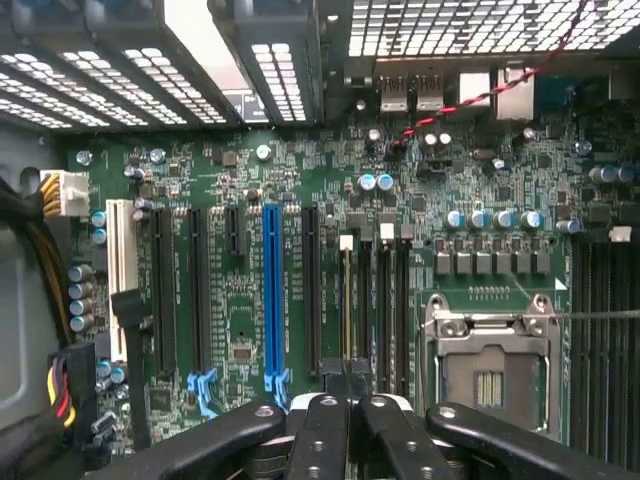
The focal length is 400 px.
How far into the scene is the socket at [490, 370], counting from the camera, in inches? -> I'd estimate 8.3 inches.
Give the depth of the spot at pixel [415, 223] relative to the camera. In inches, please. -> The camera is 8.4 inches from the spot at pixel [415, 223].
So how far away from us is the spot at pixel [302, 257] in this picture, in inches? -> 8.5 inches from the camera.
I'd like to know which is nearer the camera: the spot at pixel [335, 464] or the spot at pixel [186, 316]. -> It looks like the spot at pixel [335, 464] is nearer.
